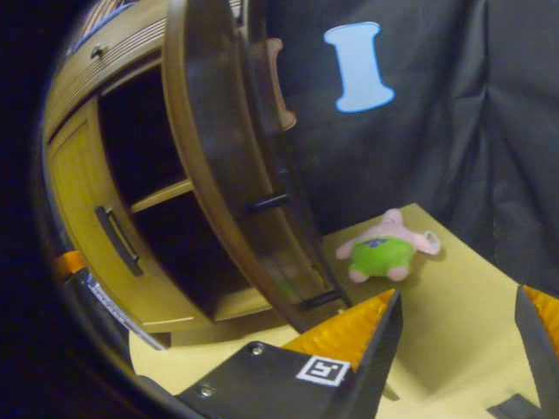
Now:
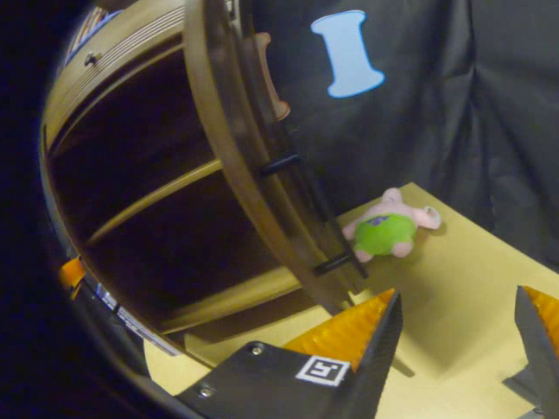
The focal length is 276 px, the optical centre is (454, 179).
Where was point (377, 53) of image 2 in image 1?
[388, 68]
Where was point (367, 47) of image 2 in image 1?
[379, 61]
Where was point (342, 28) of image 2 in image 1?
[355, 40]
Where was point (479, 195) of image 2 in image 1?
[481, 221]
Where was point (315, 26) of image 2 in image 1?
[328, 36]
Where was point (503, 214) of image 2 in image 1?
[504, 238]
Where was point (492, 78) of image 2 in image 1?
[504, 101]
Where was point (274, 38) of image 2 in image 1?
[286, 45]
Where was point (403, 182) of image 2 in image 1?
[406, 202]
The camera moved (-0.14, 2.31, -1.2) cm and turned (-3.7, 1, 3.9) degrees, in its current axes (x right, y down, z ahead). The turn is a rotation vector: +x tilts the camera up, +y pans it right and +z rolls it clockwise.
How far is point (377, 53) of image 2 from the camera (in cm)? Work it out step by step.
In image 1: (388, 68)
Lens distortion: too large to triangulate
Depth by eye ≈ 68.1 cm
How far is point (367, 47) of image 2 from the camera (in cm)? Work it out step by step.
In image 1: (379, 61)
Lens distortion: too large to triangulate
Depth by eye ≈ 65.9 cm
